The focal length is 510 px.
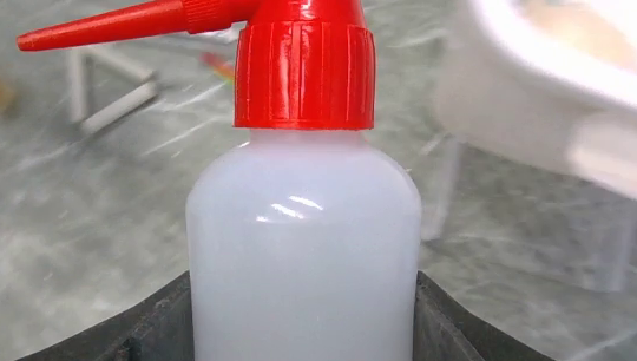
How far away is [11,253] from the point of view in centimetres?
35.7

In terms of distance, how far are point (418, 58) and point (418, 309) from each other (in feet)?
0.990

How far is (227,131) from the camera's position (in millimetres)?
377

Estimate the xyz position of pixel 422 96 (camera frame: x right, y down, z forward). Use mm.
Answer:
(78, -62, 386)

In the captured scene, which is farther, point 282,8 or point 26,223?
point 26,223

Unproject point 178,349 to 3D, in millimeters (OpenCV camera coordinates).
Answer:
(-31, 37, 111)

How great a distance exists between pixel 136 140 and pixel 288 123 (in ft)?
0.952

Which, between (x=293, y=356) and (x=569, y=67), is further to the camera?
(x=569, y=67)

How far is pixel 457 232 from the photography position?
36.7cm

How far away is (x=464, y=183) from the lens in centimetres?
37.4

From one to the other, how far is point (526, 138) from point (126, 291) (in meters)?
0.294

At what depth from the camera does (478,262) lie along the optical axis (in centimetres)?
36.4

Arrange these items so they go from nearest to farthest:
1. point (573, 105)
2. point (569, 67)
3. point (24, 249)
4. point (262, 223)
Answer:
point (262, 223), point (569, 67), point (573, 105), point (24, 249)

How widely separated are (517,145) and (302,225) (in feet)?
0.944

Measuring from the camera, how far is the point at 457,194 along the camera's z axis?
1.222ft

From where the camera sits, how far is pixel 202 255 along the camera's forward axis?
0.385ft

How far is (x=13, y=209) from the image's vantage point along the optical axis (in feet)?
1.190

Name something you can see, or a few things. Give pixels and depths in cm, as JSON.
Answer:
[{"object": "translucent squeeze bottle", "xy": [301, 241], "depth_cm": 10.9}]
